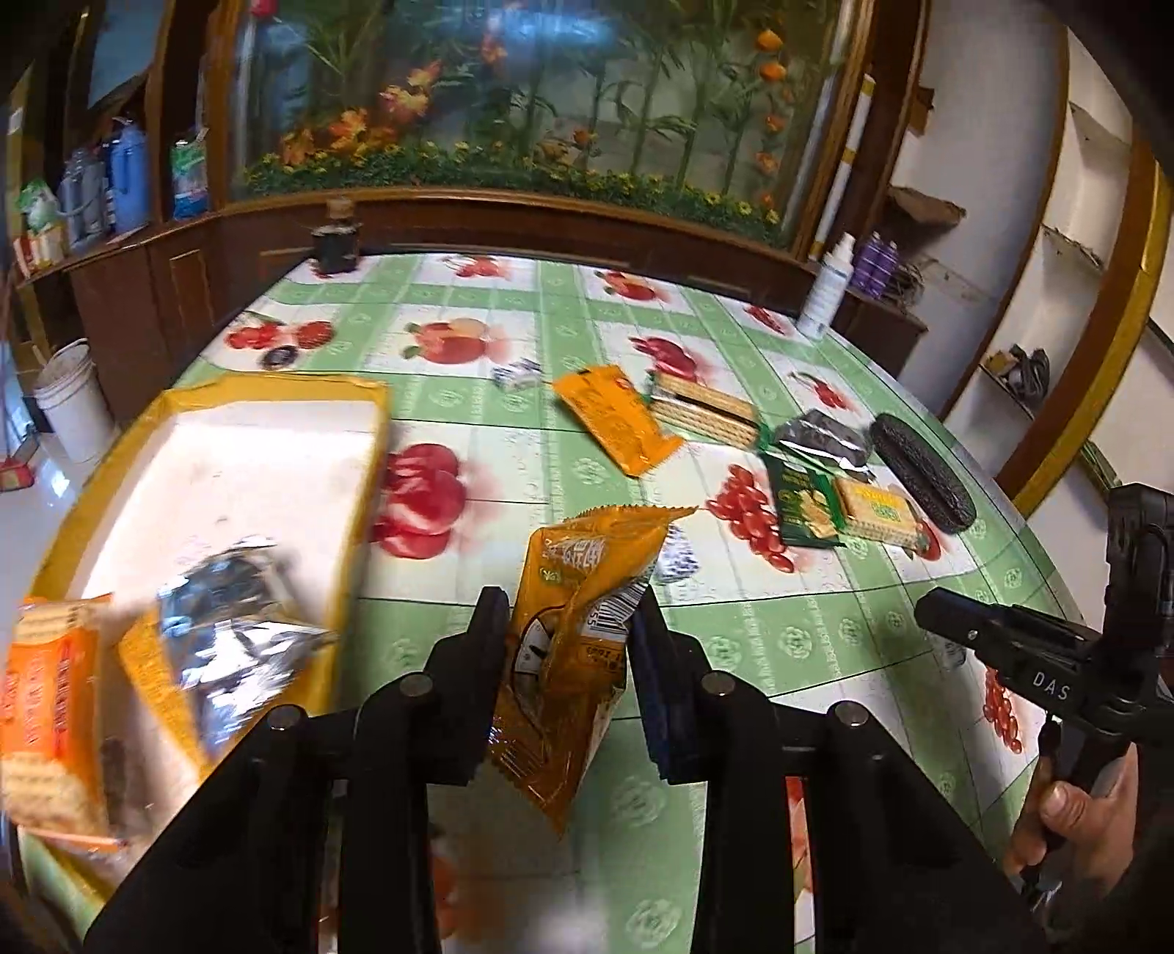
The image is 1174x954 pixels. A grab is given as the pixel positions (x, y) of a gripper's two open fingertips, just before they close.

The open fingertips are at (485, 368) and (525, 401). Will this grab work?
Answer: Yes

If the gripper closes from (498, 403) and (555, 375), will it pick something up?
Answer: No

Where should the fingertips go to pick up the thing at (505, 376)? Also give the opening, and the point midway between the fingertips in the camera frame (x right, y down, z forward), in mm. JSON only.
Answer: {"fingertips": [[467, 376], [566, 384]], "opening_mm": 75, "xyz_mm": [-36, -77, 337]}

